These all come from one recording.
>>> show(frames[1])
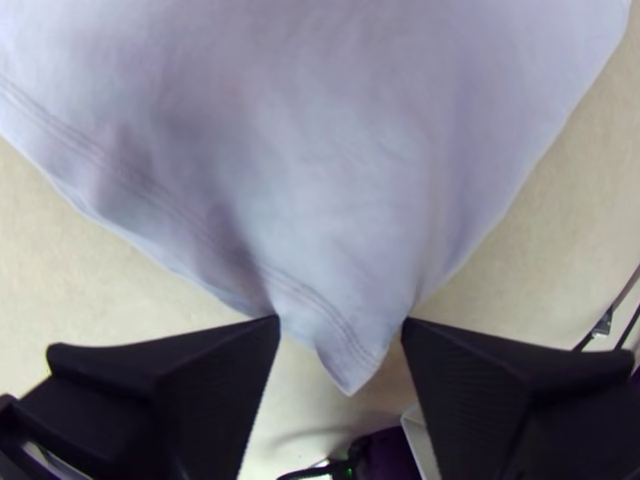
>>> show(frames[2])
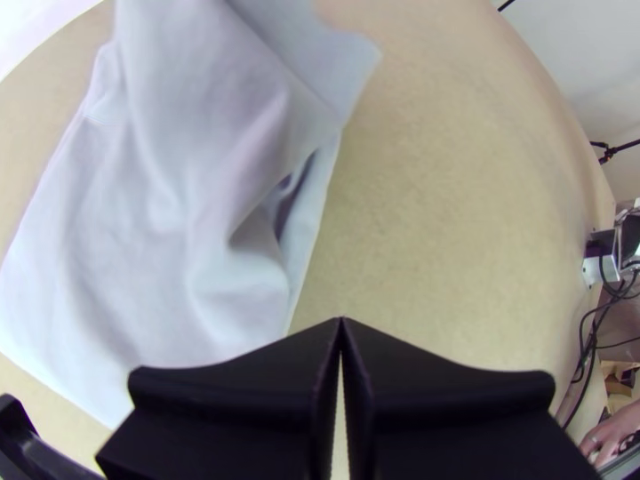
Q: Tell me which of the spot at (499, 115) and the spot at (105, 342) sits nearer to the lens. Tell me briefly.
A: Should be the spot at (105, 342).
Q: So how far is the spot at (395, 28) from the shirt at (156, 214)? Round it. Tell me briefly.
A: Close to 31 cm.
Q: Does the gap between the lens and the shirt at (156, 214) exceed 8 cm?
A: yes
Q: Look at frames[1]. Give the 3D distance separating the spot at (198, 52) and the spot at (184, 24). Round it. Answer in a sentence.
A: I'd say 1 cm.
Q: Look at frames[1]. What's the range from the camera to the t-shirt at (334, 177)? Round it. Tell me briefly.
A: Somewhere near 10 cm.
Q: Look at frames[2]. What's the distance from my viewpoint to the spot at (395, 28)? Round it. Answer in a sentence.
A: Its depth is about 28 cm.
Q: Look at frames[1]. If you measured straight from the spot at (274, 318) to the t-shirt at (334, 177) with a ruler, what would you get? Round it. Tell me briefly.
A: Roughly 5 cm.
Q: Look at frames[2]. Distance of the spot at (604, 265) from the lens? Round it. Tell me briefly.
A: Approximately 32 cm.
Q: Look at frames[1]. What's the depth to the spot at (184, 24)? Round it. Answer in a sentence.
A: I'd say 7 cm.
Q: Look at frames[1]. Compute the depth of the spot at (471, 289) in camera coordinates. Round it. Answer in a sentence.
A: I'd say 13 cm.
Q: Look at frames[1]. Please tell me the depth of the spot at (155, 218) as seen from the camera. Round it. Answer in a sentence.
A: I'd estimate 9 cm.
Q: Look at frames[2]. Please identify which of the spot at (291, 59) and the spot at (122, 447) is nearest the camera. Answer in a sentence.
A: The spot at (122, 447) is in front.
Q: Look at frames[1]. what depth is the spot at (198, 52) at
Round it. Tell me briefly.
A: About 7 cm.
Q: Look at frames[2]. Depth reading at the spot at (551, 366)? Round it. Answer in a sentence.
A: It's roughly 29 cm from the lens.
